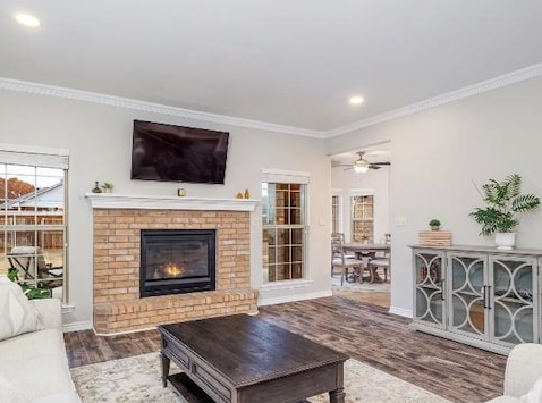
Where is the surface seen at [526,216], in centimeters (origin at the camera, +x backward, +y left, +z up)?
(-384, -250, -15)

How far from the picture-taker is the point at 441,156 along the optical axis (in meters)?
4.68

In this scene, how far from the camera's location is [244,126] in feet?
18.8

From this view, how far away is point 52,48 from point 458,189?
13.9 ft

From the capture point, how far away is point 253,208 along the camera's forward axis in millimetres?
5616

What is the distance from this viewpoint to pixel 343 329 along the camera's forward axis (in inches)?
173

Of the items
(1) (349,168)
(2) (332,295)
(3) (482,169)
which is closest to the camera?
(3) (482,169)

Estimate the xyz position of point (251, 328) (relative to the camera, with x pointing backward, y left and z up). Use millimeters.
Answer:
(-2815, 141, -912)

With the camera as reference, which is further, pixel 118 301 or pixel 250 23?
pixel 118 301

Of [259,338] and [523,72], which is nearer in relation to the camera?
[259,338]

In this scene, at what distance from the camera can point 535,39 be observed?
321cm

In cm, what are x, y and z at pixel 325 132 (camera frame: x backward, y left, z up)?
(-638, -88, 109)

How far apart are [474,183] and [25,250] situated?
4960 mm

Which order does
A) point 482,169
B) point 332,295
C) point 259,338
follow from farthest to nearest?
point 332,295
point 482,169
point 259,338

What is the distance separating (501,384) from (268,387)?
198 cm

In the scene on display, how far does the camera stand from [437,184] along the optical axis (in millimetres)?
4720

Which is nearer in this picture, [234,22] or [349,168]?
[234,22]

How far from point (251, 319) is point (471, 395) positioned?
5.42 feet

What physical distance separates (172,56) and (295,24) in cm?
119

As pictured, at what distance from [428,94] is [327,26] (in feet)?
6.84

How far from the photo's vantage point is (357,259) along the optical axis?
846cm

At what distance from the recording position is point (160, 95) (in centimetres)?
468

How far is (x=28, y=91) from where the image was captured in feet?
14.3
